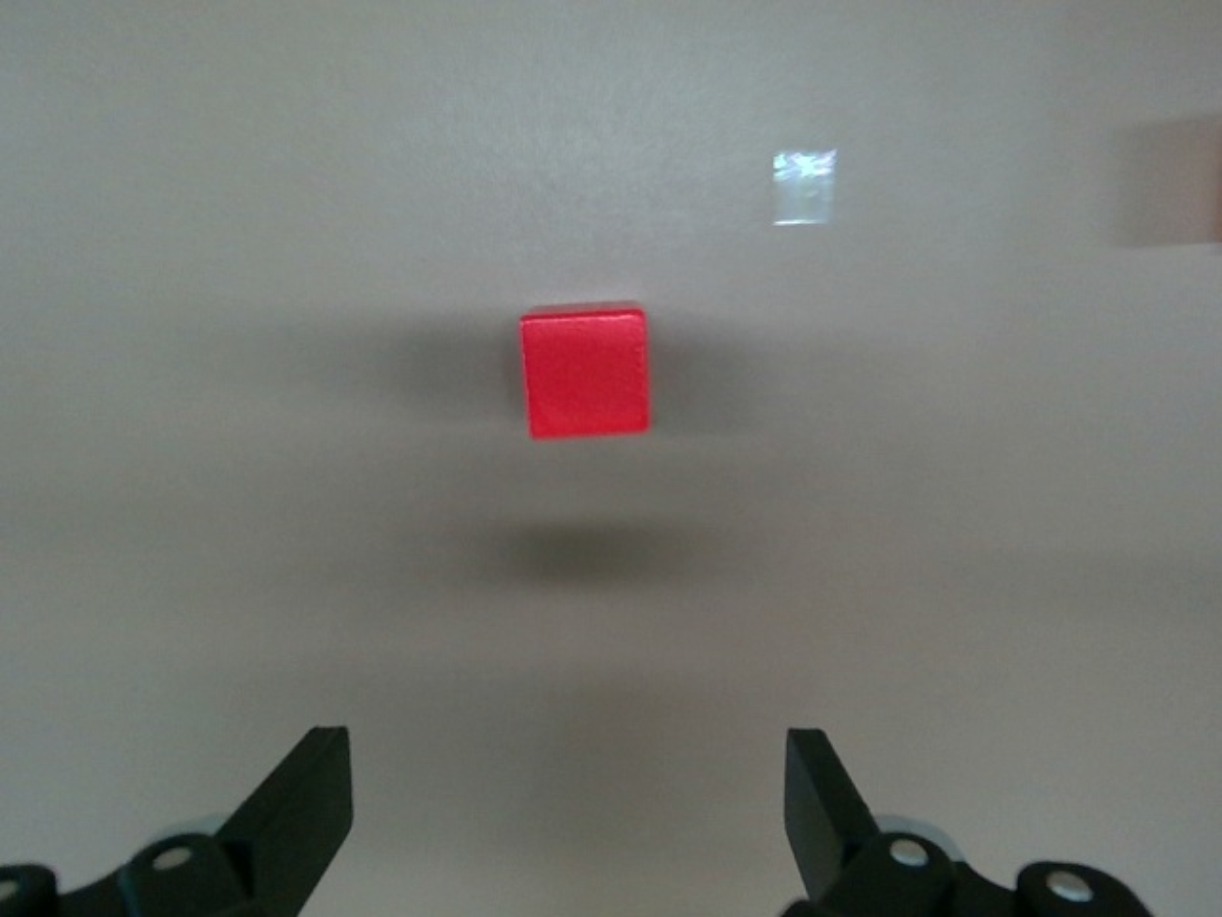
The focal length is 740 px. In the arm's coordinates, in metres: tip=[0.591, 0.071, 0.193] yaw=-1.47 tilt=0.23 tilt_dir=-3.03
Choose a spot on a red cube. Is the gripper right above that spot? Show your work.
Red cube: pixel (587, 373)
Spot straight below the gripper: (592, 466)
Offset right in the image ≈ 0.000 m
Offset up in the image ≈ 0.053 m
Image right, in the arm's axes = (cos(yaw), sin(yaw)) = (cos(-1.47), sin(-1.47)) = (0.101, -0.995)
Image up, in the arm's axes = (-sin(yaw), cos(yaw)) = (0.995, 0.101)
Move = offset right * image right + offset up * image up = 0.000 * (0.101, -0.995) + 0.053 * (0.995, 0.101) = (0.053, 0.005) m
Target = tip + move = (0.591, 0.071) + (0.053, 0.005) = (0.644, 0.076) m
Length of the move = sqrt(0.053^2 + 0.005^2) = 0.053 m
Lined up (within 0.02 m)? 0.053 >= 0.02, so no
